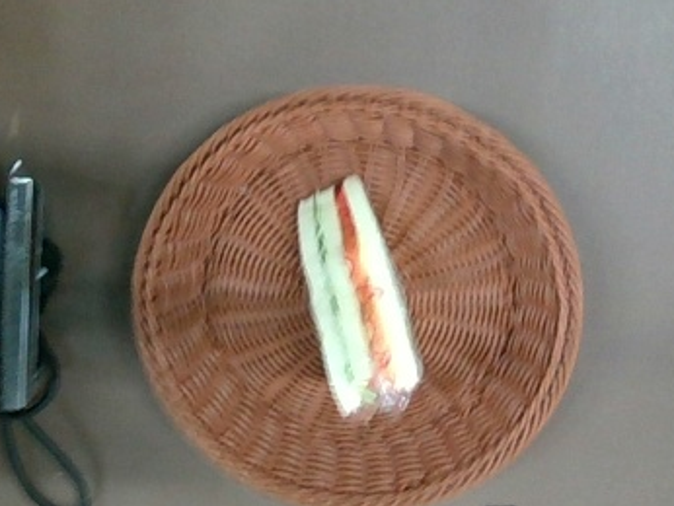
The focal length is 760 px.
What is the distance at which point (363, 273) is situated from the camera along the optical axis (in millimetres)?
459

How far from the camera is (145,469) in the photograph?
0.595 meters

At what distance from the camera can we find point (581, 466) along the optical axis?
1.859 ft

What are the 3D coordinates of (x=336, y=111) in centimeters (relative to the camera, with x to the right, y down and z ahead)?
(0.0, -8.7, 46.7)

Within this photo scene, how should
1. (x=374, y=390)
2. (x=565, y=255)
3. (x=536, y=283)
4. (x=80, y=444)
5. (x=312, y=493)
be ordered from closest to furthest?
1. (x=374, y=390)
2. (x=565, y=255)
3. (x=536, y=283)
4. (x=312, y=493)
5. (x=80, y=444)

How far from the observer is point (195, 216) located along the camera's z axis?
19.89 inches

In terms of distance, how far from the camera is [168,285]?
51.1cm

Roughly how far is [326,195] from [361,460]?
0.198 m

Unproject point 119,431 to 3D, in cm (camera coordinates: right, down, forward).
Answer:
(-16.8, 13.8, 58.8)

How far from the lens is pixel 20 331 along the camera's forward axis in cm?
49.2

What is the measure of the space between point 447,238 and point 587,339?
0.132 metres

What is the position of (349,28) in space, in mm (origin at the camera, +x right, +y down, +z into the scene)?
(9, -149, 503)

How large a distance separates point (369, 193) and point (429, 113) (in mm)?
79

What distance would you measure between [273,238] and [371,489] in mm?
191

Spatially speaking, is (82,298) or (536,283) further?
(82,298)

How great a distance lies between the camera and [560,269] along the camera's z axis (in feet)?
1.548

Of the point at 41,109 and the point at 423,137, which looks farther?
the point at 41,109

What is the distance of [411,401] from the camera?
551mm

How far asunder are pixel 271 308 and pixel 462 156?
0.172 m

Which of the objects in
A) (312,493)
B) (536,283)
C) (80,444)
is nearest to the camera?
(536,283)

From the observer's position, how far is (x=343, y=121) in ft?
1.578

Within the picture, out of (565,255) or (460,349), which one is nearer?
(565,255)

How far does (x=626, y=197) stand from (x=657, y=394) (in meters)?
0.152
